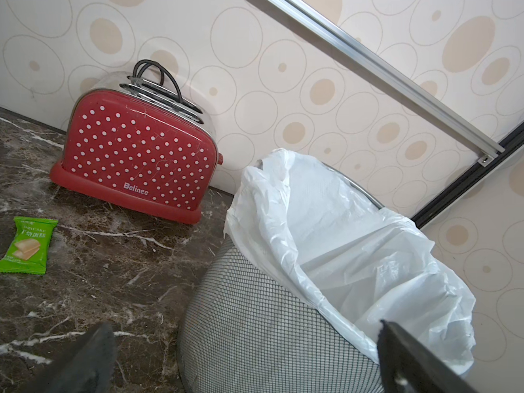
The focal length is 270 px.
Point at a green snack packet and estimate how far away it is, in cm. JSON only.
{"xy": [25, 258], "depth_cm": 36.1}
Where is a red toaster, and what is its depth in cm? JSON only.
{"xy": [141, 159], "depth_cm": 46.1}
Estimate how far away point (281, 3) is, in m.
0.47
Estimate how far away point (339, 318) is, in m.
0.18
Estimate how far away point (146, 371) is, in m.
0.35
